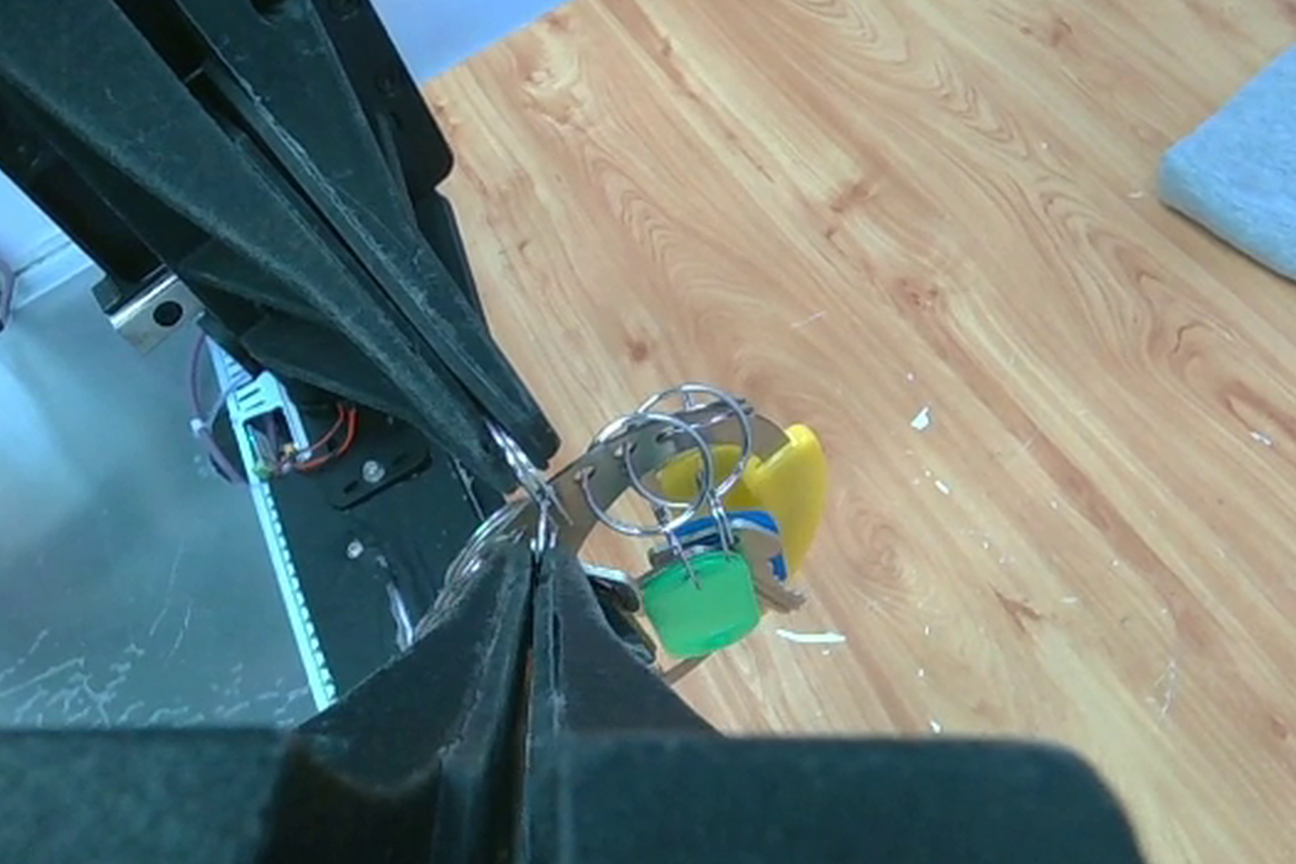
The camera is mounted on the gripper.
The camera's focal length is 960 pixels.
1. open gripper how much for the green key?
2.0 centimeters
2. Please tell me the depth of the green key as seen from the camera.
17.7 centimeters
